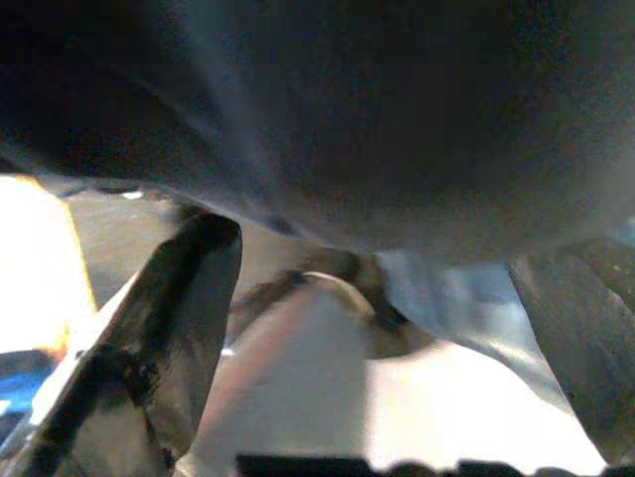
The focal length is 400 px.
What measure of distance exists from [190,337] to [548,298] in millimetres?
69

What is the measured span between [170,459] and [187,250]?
0.036m

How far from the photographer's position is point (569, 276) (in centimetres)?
7.4

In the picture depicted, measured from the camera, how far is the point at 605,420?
0.225 feet

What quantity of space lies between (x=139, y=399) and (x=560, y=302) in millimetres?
76

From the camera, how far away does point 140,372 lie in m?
0.058

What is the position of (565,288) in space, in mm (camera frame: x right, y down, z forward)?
(46, 10, 75)

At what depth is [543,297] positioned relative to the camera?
0.268 feet

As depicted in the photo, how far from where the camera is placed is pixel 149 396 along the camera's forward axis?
0.198ft

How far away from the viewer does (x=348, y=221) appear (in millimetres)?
78

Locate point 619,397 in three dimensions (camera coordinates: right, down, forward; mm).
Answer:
(50, 27, 67)

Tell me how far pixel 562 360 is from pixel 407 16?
0.232ft

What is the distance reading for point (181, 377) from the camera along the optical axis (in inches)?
2.62

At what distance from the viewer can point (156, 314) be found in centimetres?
6.2

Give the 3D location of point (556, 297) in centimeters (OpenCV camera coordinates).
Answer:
(4.6, 1.2, 7.8)

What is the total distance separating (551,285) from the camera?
0.079 m

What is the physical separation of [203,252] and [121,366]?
0.026 m
